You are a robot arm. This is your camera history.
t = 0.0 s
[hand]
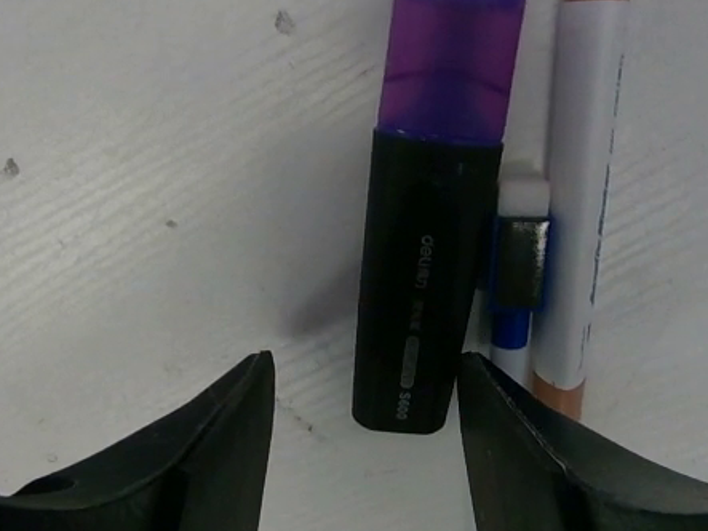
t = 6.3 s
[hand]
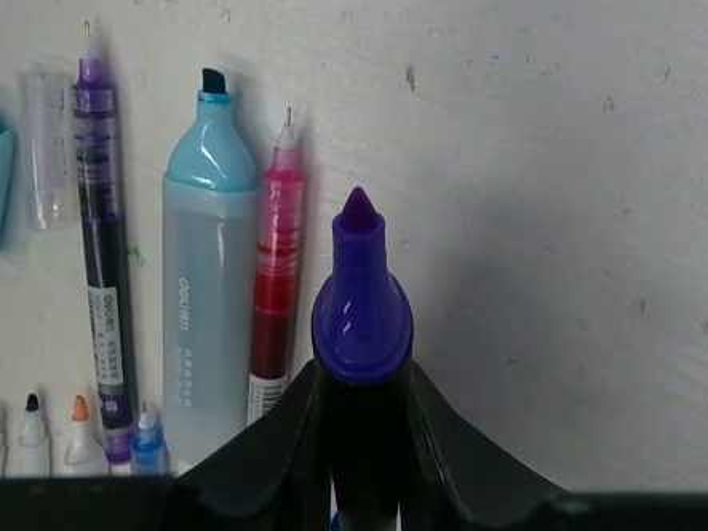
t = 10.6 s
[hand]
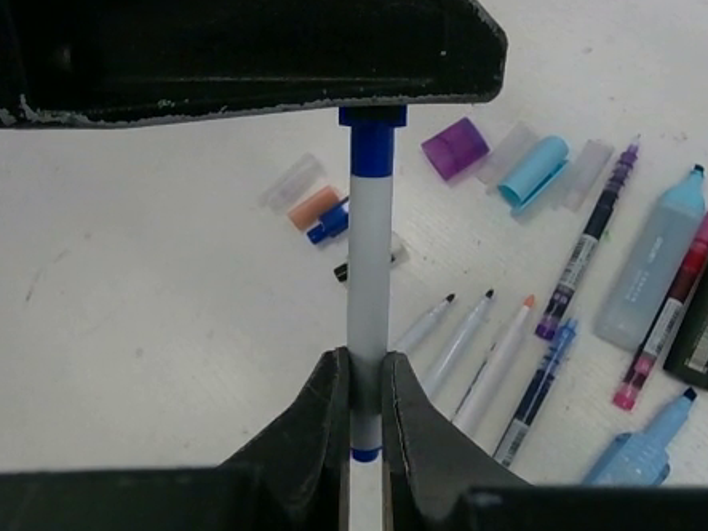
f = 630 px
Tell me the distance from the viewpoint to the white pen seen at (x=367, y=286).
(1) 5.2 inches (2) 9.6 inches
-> 1
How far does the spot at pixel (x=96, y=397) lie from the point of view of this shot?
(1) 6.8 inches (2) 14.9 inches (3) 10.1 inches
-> 2
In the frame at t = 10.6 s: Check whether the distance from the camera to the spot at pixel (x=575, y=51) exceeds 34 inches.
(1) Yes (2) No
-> 2
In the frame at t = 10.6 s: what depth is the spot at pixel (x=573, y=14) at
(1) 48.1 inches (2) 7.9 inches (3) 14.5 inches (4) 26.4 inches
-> 3
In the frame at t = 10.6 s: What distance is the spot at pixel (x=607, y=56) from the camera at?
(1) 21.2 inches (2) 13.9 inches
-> 2
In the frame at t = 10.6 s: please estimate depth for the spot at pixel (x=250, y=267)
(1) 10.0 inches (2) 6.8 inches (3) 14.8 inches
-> 3
